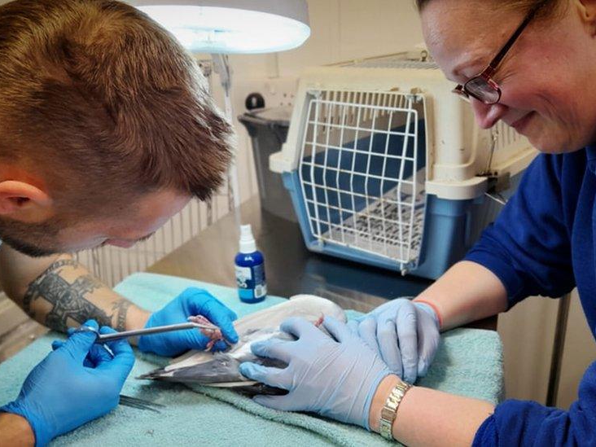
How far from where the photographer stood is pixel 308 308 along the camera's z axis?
1008mm

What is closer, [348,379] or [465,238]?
[348,379]

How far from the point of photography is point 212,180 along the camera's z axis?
0.77m

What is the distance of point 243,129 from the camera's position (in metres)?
2.09

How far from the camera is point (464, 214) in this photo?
1.13 meters

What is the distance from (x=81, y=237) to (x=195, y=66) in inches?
11.9

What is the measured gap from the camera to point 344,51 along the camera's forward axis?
6.19ft

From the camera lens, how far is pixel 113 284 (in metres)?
2.24

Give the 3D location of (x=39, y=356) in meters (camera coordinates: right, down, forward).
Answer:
(-0.47, 0.24, 0.97)

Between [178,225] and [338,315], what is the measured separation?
1.26 meters

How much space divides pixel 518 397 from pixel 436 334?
112 cm

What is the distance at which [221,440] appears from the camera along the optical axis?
767 mm

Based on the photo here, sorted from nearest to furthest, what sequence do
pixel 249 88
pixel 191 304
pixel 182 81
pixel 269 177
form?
1. pixel 182 81
2. pixel 191 304
3. pixel 269 177
4. pixel 249 88

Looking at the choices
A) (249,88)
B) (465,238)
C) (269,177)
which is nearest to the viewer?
(465,238)

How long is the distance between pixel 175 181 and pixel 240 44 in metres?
0.50

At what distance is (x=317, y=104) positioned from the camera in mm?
1235

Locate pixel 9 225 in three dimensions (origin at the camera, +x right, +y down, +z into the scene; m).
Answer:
(-0.41, 0.00, 0.76)

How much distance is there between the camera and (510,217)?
1037 millimetres

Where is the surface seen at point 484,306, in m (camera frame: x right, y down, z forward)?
(0.34, 0.15, 1.01)

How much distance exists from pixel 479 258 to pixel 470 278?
52 mm

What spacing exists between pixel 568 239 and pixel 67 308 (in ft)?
3.08

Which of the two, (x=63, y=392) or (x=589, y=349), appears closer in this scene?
(x=63, y=392)

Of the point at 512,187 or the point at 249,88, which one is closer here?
the point at 512,187
